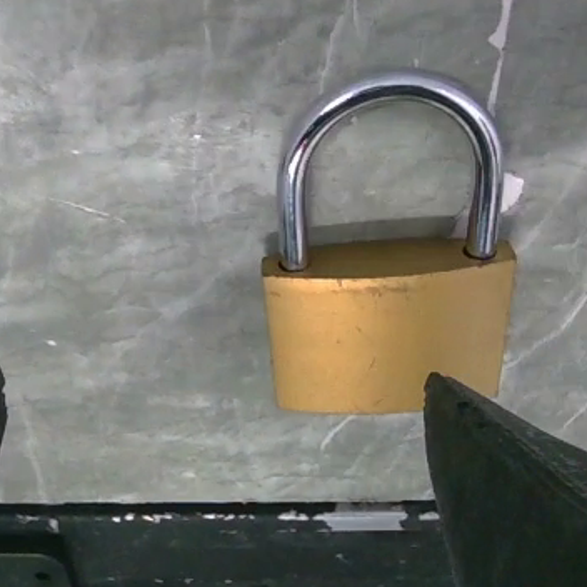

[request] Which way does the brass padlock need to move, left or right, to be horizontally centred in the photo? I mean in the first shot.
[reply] Left
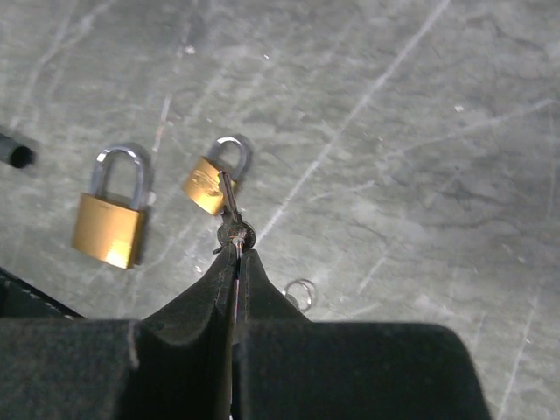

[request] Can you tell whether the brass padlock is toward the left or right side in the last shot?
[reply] Left
